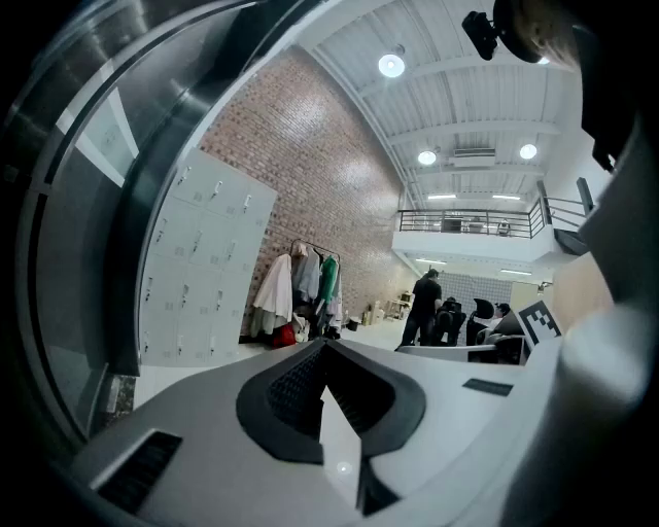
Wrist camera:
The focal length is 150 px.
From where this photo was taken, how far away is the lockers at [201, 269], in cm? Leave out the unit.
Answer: 105.8
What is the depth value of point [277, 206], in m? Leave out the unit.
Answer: 1.957
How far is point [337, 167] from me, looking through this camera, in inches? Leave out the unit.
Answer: 107.2
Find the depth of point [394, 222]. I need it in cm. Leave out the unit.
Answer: 531.5
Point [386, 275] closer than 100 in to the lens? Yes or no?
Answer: no
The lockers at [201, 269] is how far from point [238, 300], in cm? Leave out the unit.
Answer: 44.1
